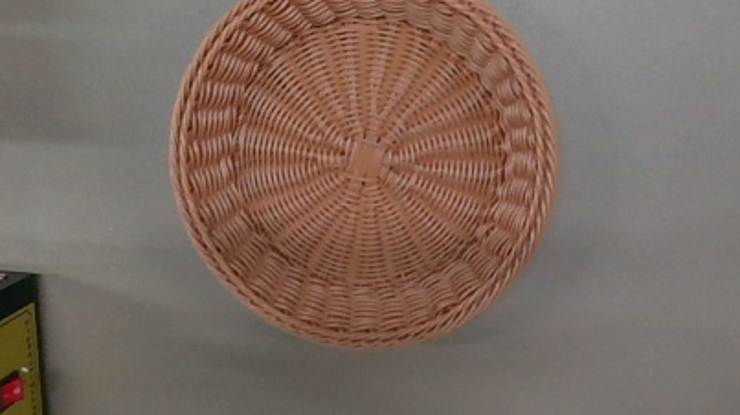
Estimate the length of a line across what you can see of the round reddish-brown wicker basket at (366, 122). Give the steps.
Actual size ≈ 28.7 cm
Opposite edges: (171, 151), (555, 151)
Apparent size = 555 - 171 = 384 px
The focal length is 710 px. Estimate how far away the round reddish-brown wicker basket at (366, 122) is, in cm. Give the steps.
Depth = focal length × actual size / apparent size = 710 × 28.7 / 384 = 53.1 cm
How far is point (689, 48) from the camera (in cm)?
56.4
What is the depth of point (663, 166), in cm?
58.8
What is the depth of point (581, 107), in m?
0.58
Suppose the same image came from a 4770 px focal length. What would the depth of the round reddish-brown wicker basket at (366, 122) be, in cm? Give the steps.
Depth = focal length × actual size / apparent size = 4770 × 28.7 / 384 = 356.5 cm
